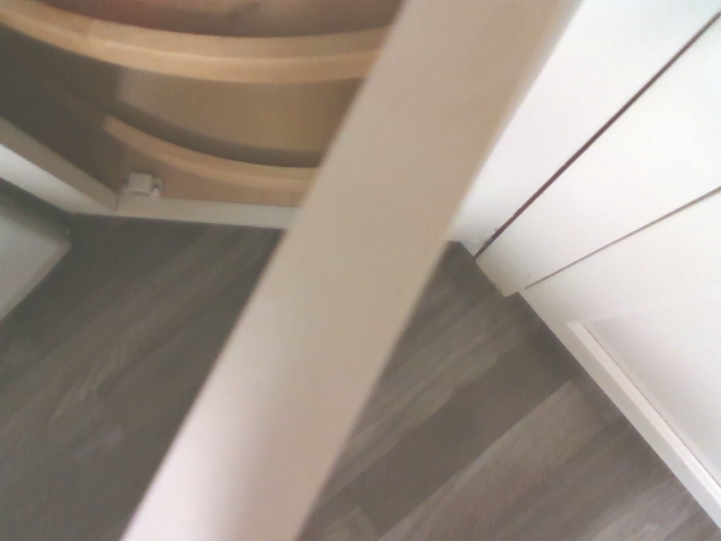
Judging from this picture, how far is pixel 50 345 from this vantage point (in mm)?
906

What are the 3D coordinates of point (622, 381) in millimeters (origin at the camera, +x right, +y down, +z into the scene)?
(241, 102, 752)

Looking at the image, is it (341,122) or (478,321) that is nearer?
(341,122)

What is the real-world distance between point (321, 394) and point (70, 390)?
0.865 meters

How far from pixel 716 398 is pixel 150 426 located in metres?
0.583

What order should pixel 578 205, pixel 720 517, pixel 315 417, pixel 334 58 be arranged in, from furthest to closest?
pixel 720 517
pixel 578 205
pixel 334 58
pixel 315 417

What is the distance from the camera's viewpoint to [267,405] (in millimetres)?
105

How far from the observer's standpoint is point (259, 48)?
462 millimetres

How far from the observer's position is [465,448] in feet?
2.894

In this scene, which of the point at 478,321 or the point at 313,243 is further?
the point at 478,321

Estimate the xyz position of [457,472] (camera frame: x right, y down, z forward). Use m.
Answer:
(0.104, 0.218, 0.880)

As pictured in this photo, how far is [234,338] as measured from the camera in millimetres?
106

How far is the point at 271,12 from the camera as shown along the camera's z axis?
491 mm

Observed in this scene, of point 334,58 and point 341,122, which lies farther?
point 341,122

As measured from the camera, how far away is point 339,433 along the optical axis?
0.344 feet

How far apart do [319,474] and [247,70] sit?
0.403 metres

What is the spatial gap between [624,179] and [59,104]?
56.9 cm

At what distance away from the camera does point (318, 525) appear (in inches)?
34.62

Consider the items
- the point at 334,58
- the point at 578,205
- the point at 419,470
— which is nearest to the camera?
the point at 334,58

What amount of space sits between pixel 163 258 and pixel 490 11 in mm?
837

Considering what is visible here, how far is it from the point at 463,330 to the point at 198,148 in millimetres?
345

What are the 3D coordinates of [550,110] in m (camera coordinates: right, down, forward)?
(0.108, -0.091, 0.460)

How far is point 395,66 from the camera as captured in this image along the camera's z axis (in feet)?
0.361
